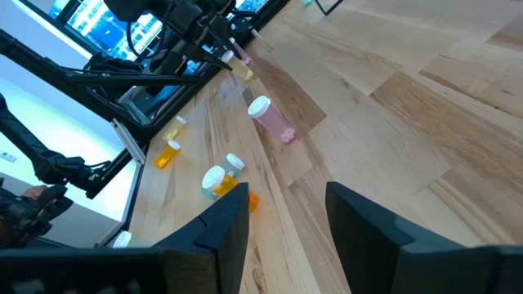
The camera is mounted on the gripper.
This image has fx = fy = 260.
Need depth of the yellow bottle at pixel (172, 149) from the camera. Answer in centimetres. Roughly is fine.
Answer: 55
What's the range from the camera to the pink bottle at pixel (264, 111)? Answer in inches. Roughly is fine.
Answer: 11
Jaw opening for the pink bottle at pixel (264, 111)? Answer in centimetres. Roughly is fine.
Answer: 2
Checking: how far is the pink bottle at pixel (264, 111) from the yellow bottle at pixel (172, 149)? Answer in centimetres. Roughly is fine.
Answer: 33
